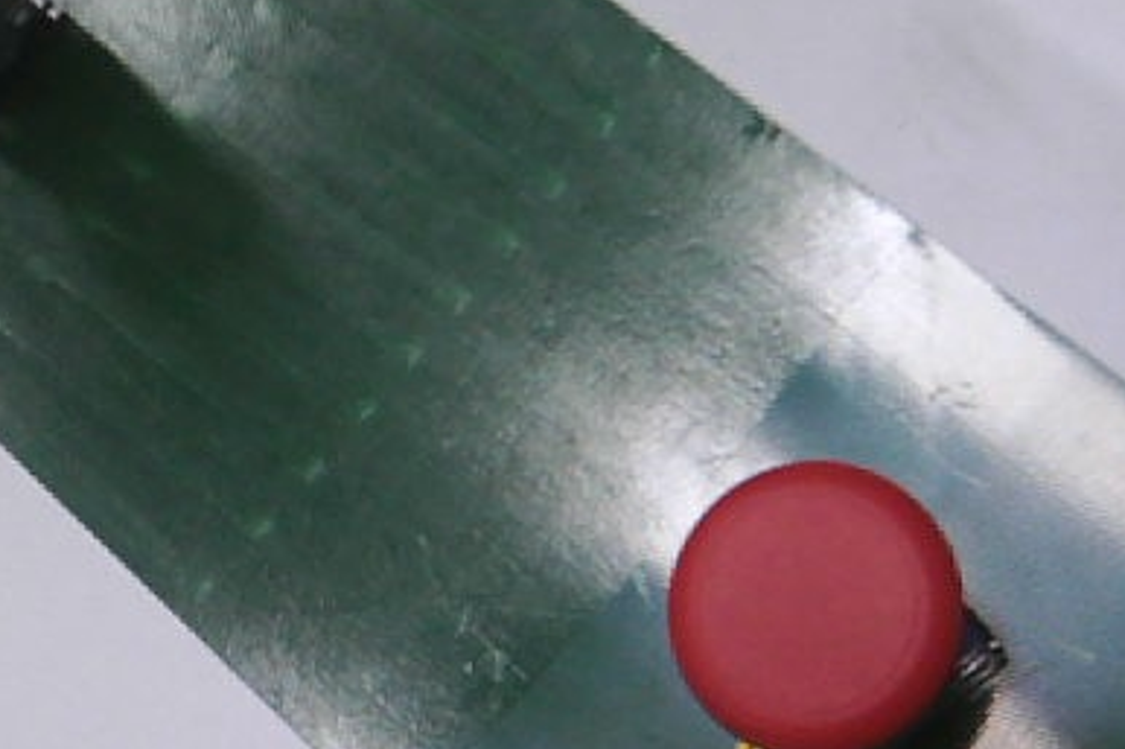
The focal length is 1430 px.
width (the red button) (mm): 34
the red button camera distance (mm): 165
